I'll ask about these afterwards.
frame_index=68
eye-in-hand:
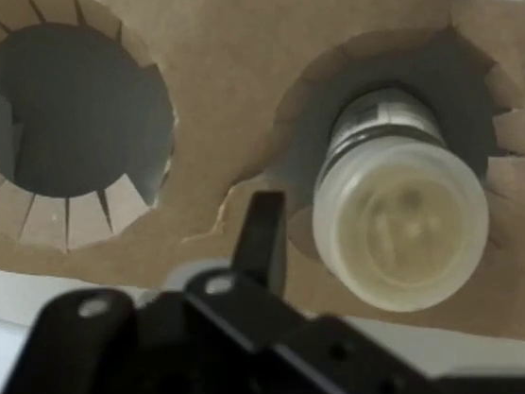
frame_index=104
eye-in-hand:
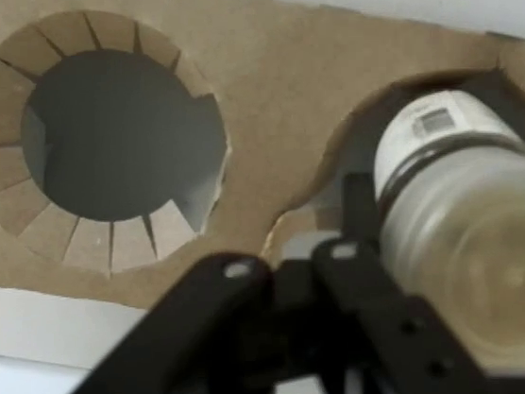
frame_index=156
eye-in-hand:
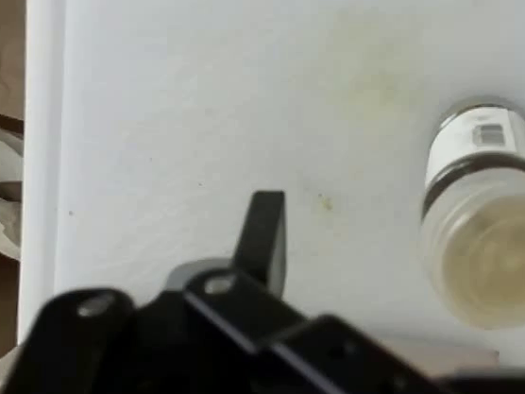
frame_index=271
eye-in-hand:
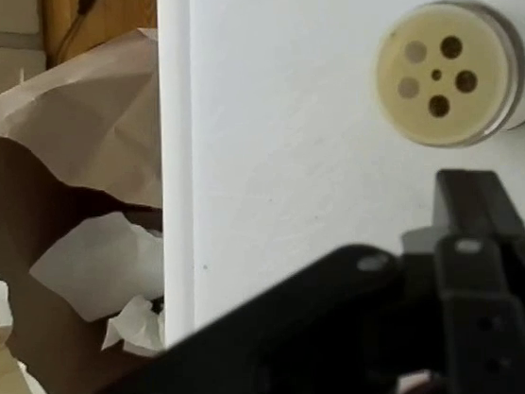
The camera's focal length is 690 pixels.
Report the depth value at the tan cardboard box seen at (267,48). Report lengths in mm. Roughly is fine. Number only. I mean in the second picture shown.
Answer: 201
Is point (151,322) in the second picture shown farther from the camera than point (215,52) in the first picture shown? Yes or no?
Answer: No
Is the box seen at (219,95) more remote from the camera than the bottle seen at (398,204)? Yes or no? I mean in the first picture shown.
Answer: Yes
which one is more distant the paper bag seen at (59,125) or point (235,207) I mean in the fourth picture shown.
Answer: paper bag seen at (59,125)
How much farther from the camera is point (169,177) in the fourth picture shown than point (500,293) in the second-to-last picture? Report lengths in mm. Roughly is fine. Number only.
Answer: 188
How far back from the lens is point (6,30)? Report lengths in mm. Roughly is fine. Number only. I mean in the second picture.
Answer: 206
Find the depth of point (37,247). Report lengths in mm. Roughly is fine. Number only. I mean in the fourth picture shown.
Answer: 658
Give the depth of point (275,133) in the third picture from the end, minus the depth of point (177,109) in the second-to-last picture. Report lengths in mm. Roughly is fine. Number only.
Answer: -122
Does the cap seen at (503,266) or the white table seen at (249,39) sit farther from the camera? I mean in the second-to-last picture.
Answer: white table
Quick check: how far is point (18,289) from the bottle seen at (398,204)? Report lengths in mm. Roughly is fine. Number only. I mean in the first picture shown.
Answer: 224
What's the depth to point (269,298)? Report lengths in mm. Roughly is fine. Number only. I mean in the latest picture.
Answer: 112
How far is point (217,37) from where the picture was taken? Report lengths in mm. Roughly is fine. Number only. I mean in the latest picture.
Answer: 351
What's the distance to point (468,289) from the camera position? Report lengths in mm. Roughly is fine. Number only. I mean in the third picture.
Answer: 193
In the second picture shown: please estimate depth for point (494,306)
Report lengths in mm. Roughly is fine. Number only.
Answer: 134
